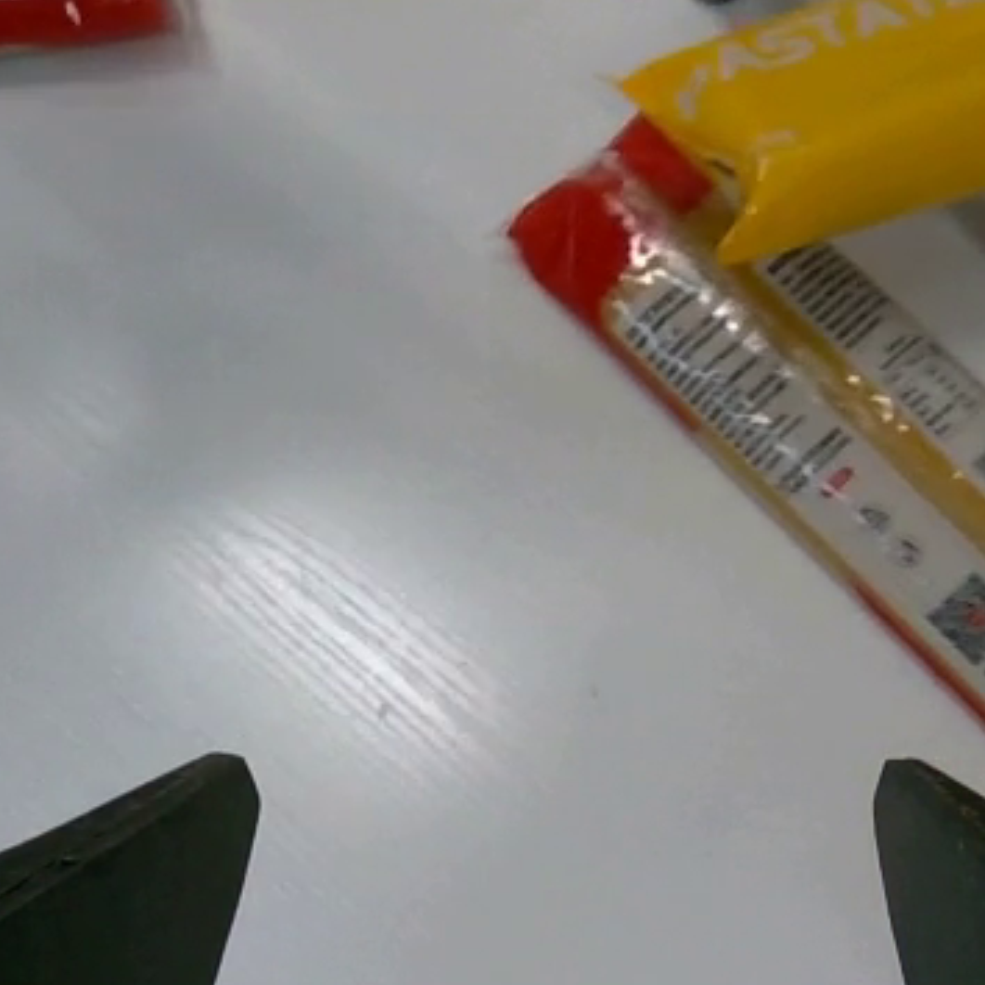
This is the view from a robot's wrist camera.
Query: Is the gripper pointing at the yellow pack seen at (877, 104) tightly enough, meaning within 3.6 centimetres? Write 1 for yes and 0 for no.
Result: 0
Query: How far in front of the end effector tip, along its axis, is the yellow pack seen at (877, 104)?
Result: 237 millimetres forward.
